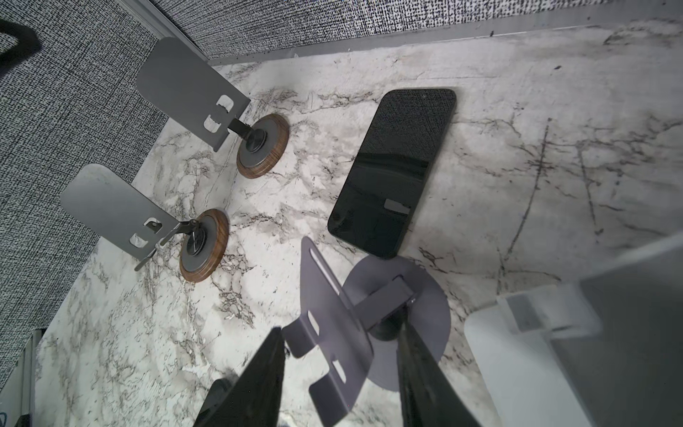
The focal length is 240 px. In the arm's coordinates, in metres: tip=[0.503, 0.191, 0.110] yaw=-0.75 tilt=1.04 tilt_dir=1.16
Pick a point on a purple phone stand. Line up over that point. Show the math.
Purple phone stand: pixel (333, 333)
Where the gripper would land: (343, 340)
Gap right in the image ≈ -0.009 m
Gap up in the image ≈ 0.002 m
Image right, in the arm's axes = (cos(yaw), sin(yaw)) = (cos(-0.75), sin(-0.75)) = (0.732, -0.682)
Image up, in the arm's axes = (-sin(yaw), cos(yaw)) = (0.682, 0.732)
Move = gap right * image right + gap up * image up = -0.009 * (0.732, -0.682) + 0.002 * (0.682, 0.732) = (-0.005, 0.008) m
Target = tip + move = (0.503, 0.191) + (-0.005, 0.008) = (0.498, 0.199) m
Distance to move = sqrt((-0.005)^2 + 0.008^2) = 0.009 m
Already lined up (within 0.02 m)? 0.009 < 0.02, so yes
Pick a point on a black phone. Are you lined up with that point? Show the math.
Black phone: pixel (392, 173)
Where the gripper would land: (343, 340)
Gap right in the image ≈ 0.016 m
Gap up in the image ≈ 0.118 m
Image right, in the arm's axes = (cos(yaw), sin(yaw)) = (cos(-0.75), sin(-0.75)) = (0.732, -0.682)
Image up, in the arm's axes = (-sin(yaw), cos(yaw)) = (0.682, 0.732)
Move = gap right * image right + gap up * image up = 0.016 * (0.732, -0.682) + 0.118 * (0.682, 0.732) = (0.092, 0.075) m
Target = tip + move = (0.503, 0.191) + (0.092, 0.075) = (0.595, 0.266) m
Distance to move = sqrt(0.092^2 + 0.075^2) = 0.119 m
Lined up (within 0.02 m)? 0.119 >= 0.02, so no
